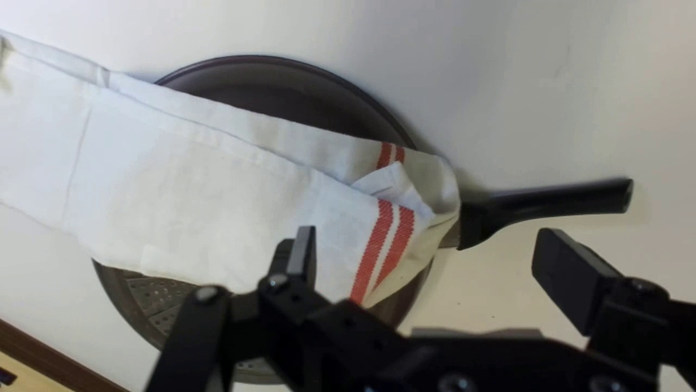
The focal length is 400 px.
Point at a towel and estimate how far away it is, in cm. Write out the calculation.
Location: (206, 201)
Opposite edges: (184, 281), (234, 107)
Apparent size = √((234 − 184)² + (281 − 107)²) = 181 px
Actual size ≈ 14.4 cm
Distance = focal length × actual size / apparent size = 400 × 14.4 / 181 = 31.8 cm
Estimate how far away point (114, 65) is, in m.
0.32
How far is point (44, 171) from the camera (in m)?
0.33
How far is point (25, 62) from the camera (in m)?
0.31
